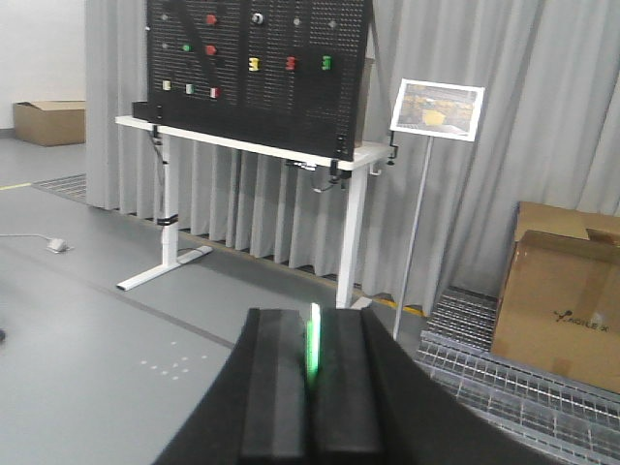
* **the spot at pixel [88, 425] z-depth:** 59.5 in
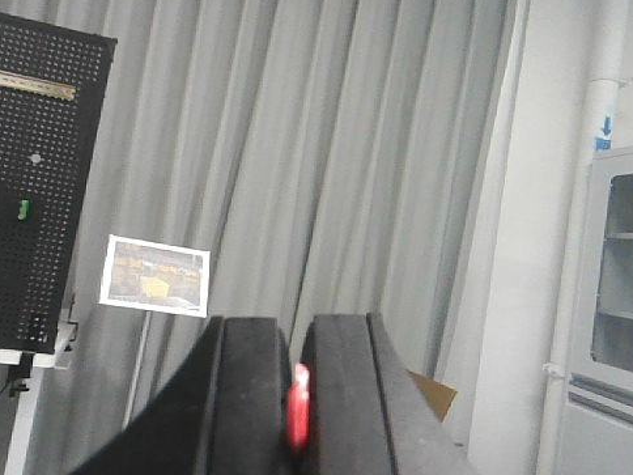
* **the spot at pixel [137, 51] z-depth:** 88.9 in
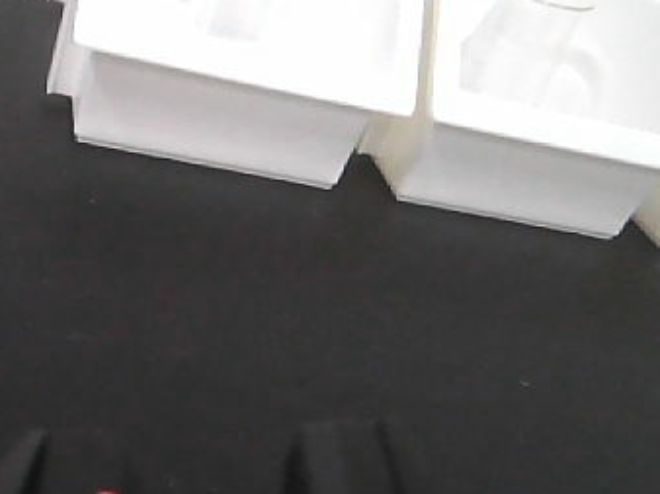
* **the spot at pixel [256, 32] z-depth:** 23.0 in
